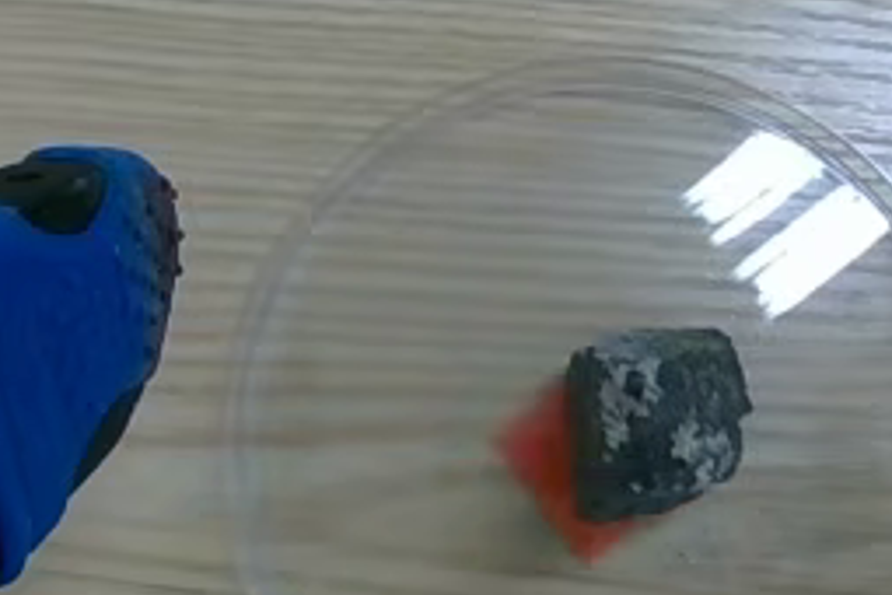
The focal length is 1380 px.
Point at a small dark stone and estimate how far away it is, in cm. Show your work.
Position in the image: (655, 397)
Edge pixels: (652, 329), (667, 507)
Size in the image = sqrt((667 - 652)^2 + (507 - 329)^2) = 179 px
Real size ≈ 2.0 cm
Distance = focal length * real size / size in the image = 1380 * 2.0 / 179 = 15.4 cm
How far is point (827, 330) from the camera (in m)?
0.177
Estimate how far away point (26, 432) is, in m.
0.098
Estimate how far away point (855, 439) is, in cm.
17.4
